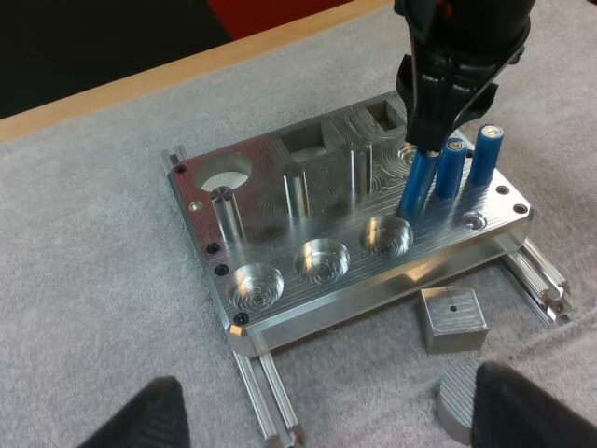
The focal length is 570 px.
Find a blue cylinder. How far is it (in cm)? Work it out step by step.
Pixel: (490, 135)
Endpoints: (478, 184), (492, 125)
Span in the image = √((492 − 478)² + (184 − 125)²) = 61 px
Physical span ≈ 4.8 cm
Depth = focal length × physical span / span in the image = 570 × 4.8 / 61 = 44.9 cm
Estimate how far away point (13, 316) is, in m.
0.47
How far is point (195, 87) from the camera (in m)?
0.66
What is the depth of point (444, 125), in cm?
31.5
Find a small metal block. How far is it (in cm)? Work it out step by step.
Pixel: (451, 315)
Endpoints: (449, 287), (456, 351)
Span in the image = √((456 − 449)² + (351 − 287)²) = 64 px
Physical span ≈ 4.6 cm
Depth = focal length × physical span / span in the image = 570 × 4.6 / 64 = 41.0 cm
